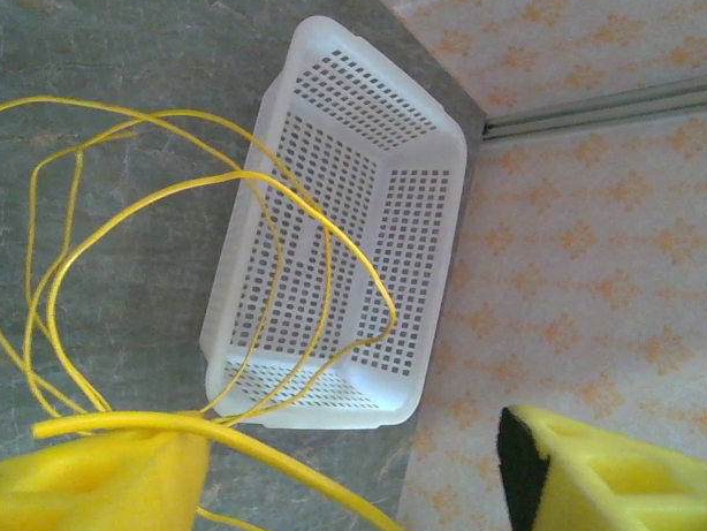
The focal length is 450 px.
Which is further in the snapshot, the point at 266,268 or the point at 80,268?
the point at 266,268

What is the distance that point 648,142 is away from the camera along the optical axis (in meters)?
0.635

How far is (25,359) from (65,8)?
272 millimetres

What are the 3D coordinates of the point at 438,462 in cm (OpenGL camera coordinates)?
(13.4, -31.2, -71.8)

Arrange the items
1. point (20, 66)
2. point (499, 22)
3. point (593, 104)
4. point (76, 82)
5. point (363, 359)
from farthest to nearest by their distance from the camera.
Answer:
point (593, 104) > point (499, 22) > point (363, 359) > point (76, 82) > point (20, 66)

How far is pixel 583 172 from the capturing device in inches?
27.14

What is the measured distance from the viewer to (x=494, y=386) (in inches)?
27.21

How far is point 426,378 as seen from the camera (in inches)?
30.44

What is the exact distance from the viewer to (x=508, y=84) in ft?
2.302

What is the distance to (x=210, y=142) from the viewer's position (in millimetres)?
431

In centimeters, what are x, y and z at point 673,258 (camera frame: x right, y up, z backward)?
(40.6, 0.9, -57.8)

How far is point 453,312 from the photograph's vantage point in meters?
0.776

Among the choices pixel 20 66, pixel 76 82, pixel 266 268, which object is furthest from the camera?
pixel 266 268

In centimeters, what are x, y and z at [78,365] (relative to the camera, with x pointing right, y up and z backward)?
(-22.5, -8.2, -36.4)

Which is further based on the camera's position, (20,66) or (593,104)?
(593,104)

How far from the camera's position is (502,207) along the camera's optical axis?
769 mm

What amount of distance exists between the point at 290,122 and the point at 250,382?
0.896 feet

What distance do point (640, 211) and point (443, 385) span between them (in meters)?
0.386

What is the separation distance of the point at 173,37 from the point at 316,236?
9.55 inches

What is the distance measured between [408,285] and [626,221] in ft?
1.102

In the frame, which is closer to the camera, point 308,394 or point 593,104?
point 308,394

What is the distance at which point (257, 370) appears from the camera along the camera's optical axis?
1.464 feet

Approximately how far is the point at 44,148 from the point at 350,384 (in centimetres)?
37.2
